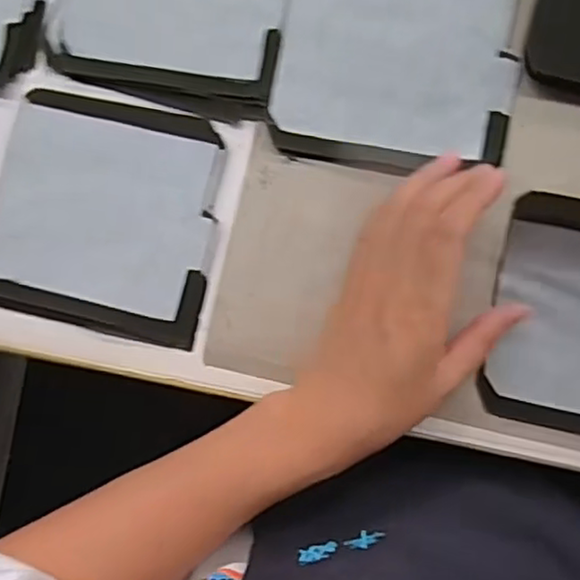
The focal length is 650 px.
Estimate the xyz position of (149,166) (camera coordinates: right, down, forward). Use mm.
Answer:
(-84, -75, 405)

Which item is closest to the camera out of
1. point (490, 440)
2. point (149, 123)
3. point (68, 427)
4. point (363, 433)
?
point (363, 433)

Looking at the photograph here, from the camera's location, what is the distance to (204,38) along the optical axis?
0.396 m

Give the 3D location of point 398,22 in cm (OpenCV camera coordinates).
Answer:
(6.6, -16.0, 38.2)

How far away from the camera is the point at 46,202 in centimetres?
41.4

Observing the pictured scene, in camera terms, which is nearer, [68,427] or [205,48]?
[205,48]

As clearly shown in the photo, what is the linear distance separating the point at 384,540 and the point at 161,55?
0.994ft

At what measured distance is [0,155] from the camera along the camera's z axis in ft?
1.385

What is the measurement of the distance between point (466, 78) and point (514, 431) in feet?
0.676

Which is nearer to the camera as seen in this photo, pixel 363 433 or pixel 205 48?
pixel 363 433

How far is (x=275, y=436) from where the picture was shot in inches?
13.55

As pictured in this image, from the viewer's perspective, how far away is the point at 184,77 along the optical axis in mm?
403

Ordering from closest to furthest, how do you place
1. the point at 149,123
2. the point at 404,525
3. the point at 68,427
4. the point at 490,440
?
the point at 404,525, the point at 490,440, the point at 149,123, the point at 68,427

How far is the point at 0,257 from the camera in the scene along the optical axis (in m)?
0.414

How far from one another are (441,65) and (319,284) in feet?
0.486

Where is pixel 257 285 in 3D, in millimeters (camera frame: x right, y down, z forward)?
(-18, -3, 389)

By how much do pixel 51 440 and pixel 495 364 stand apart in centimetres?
110.1

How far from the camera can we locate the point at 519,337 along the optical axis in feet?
1.187

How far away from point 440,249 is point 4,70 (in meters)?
0.297

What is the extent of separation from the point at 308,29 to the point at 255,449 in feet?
0.801

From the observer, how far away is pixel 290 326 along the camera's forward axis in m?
0.383

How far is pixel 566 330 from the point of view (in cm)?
36.2

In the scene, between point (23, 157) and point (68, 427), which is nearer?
point (23, 157)
